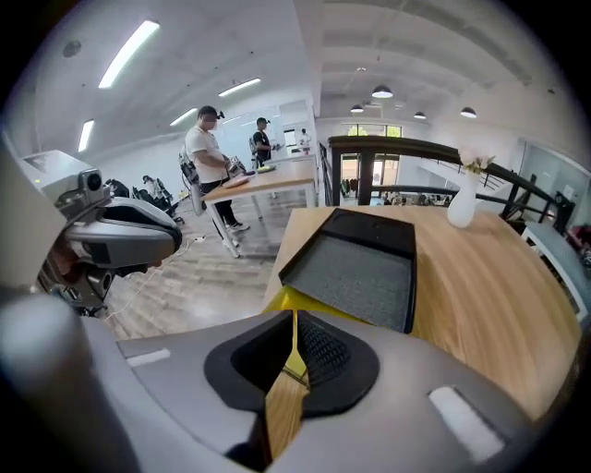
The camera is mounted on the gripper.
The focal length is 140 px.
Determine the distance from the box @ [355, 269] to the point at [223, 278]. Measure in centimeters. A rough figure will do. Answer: about 147 cm
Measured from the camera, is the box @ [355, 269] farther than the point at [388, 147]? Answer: no
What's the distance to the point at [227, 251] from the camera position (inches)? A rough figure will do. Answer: about 68 in
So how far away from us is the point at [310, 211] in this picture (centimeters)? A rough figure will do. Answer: about 55 cm
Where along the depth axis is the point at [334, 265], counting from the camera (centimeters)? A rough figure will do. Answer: about 24 cm
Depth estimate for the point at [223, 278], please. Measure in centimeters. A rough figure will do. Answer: about 136 cm
